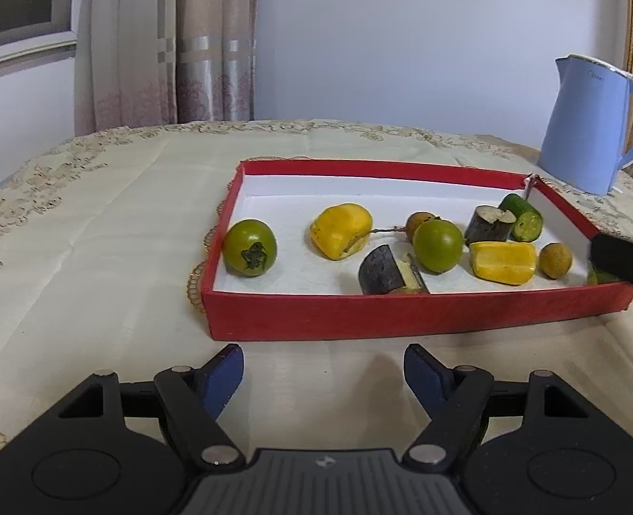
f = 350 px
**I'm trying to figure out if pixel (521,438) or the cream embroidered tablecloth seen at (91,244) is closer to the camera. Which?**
pixel (521,438)

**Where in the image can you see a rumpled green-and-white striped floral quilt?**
not in frame

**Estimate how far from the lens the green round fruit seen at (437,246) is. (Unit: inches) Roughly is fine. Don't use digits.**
nine inches

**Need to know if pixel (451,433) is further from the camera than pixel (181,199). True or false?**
false

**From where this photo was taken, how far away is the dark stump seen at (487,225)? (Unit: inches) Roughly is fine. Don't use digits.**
ten inches

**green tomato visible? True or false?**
true

